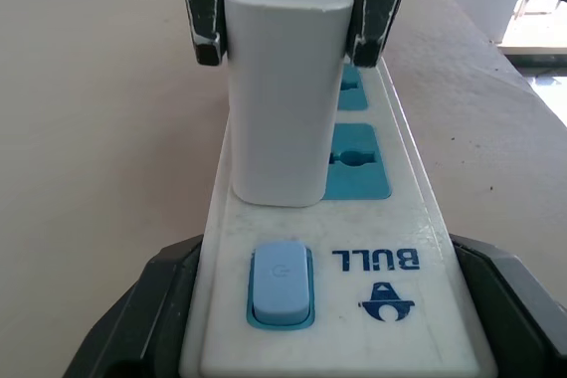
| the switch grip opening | 1.3 centimeters |
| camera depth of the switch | 7.8 centimeters |
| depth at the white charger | 7.9 centimeters |
